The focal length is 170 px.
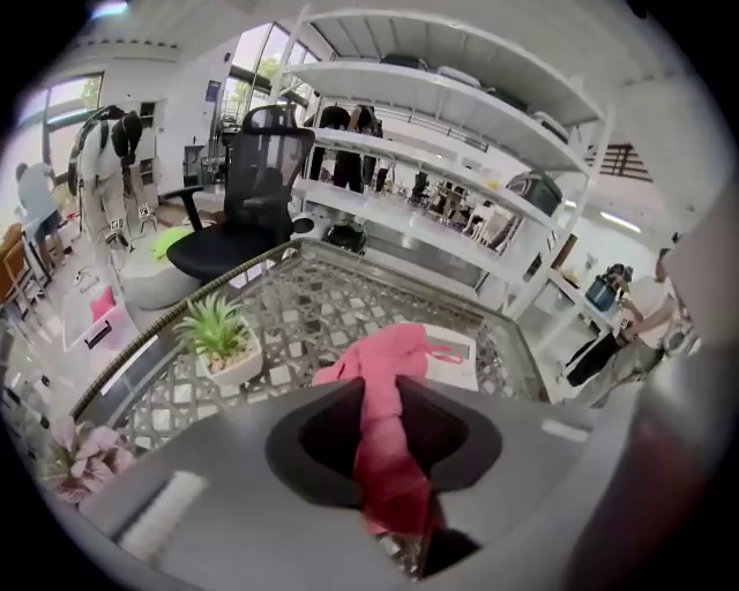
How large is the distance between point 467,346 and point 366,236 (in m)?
1.281

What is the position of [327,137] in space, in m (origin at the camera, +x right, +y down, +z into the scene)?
(-0.246, -0.850, 0.744)

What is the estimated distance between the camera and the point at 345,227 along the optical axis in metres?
1.294

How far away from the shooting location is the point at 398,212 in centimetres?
120.3

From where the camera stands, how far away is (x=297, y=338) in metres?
0.218

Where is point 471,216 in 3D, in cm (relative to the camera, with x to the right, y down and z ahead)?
(242.3, -187.4, 369.6)

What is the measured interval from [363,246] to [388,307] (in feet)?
3.594

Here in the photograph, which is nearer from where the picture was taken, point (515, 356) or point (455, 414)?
point (455, 414)

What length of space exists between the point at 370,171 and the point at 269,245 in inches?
69.39

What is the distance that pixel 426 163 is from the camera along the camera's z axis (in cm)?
88.9

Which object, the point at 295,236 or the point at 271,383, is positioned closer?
the point at 271,383

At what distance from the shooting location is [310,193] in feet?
3.166

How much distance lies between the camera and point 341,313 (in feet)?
0.917

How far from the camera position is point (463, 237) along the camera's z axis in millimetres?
1333

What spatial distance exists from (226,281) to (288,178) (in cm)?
77.0

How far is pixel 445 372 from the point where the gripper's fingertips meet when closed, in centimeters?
12.4

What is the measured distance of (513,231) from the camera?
1.264 meters

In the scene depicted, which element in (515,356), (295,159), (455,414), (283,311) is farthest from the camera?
(295,159)

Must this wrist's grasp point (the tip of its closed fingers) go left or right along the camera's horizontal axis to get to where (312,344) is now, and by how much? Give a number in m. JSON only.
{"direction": "left", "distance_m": 0.088}

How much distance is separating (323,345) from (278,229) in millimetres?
682

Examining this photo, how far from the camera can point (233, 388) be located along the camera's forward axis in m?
0.142

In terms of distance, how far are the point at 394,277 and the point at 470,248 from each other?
969 mm

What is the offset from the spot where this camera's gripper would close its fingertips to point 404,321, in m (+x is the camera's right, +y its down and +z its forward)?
(0.050, -0.002, 0.196)

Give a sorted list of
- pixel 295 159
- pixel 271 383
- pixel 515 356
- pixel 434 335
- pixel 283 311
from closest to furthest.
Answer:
pixel 271 383
pixel 434 335
pixel 283 311
pixel 515 356
pixel 295 159

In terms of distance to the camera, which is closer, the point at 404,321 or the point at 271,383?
the point at 271,383

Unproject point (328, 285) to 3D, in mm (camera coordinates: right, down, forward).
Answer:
(-84, -14, 327)

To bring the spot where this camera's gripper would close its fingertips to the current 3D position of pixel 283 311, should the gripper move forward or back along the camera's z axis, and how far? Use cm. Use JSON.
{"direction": "forward", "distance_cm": 13.6}
